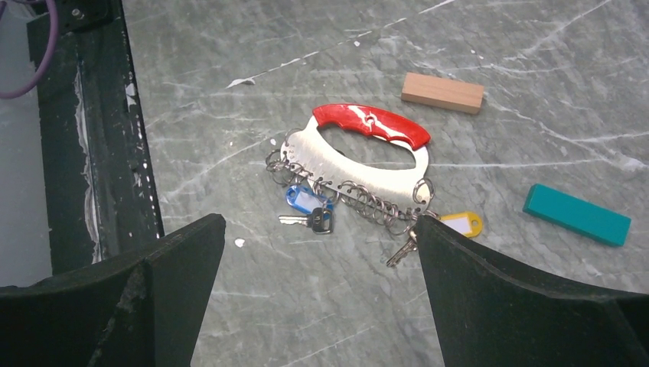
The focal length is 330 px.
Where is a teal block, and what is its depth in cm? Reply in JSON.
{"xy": [582, 217], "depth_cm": 27.4}
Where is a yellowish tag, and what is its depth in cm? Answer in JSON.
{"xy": [465, 222], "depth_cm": 29.5}
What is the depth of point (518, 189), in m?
0.300
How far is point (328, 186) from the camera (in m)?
0.320
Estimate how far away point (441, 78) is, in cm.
32.4
